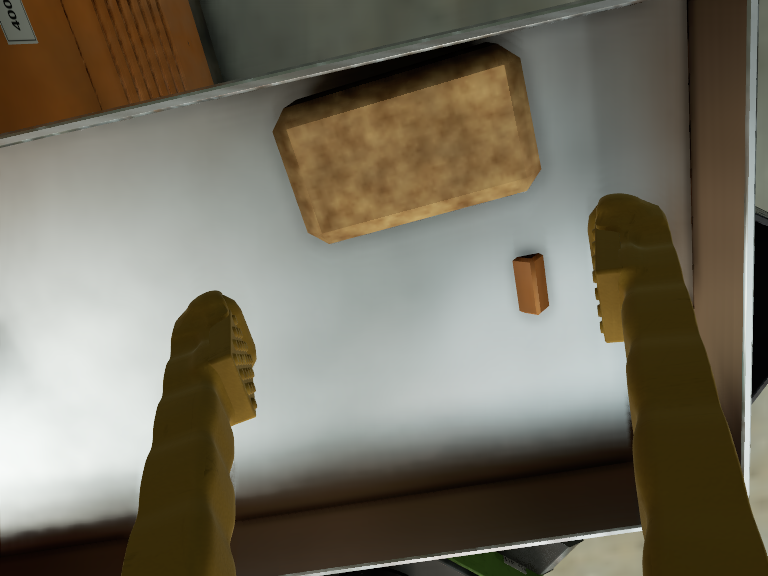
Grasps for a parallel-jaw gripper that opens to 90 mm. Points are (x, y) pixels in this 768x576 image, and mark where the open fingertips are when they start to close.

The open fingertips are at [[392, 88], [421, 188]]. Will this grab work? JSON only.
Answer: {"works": false, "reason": "too_narrow"}

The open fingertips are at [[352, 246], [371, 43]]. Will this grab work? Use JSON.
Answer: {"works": true}

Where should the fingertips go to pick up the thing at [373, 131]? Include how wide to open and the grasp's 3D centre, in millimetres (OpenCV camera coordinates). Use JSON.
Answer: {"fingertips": [[380, 42], [430, 227]], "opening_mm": 79, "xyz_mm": [10, -62, 257]}

